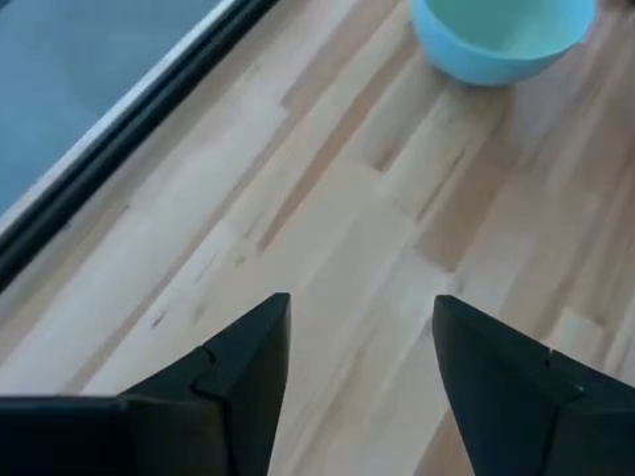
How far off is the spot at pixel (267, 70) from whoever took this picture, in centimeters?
approx. 39.8 centimeters
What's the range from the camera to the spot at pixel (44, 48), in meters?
approx. 1.436 meters
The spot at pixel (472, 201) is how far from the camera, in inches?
approx. 14.2 inches
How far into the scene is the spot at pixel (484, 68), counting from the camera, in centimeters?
approx. 33.4 centimeters
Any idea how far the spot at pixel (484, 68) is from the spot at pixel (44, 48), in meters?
approx. 1.590 meters
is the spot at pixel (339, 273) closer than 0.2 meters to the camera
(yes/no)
no
